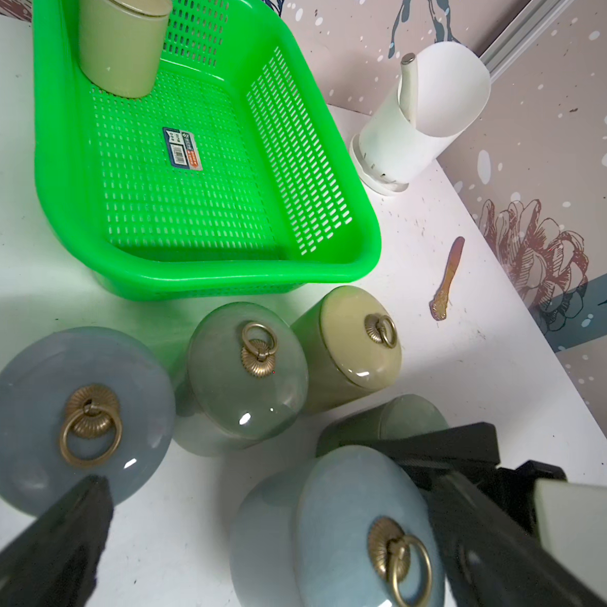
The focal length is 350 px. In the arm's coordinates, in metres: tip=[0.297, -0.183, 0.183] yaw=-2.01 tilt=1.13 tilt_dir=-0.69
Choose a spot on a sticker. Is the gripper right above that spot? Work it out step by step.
Sticker: pixel (182, 147)
Where the gripper would land: (146, 518)
Error right in the image ≈ -0.029 m, ignoring height (the point only appears right of the landing spot because of the viewpoint)
Error up in the image ≈ 0.323 m
Image right, in the arm's axes = (cos(yaw), sin(yaw)) = (cos(-2.01), sin(-2.01)) = (-0.425, -0.905)
Image up, in the arm's axes = (-sin(yaw), cos(yaw)) = (0.905, -0.425)
Move = error right × image right + error up × image up = -0.029 × (-0.425, -0.905) + 0.323 × (0.905, -0.425) = (0.305, -0.111) m
New position = tip + move = (0.297, -0.183) + (0.305, -0.111) = (0.602, -0.294) m
Length of the move = √(0.305² + (-0.111)²) = 0.325 m
Lined up (within 0.02 m)? 0.325 ≥ 0.02, so no
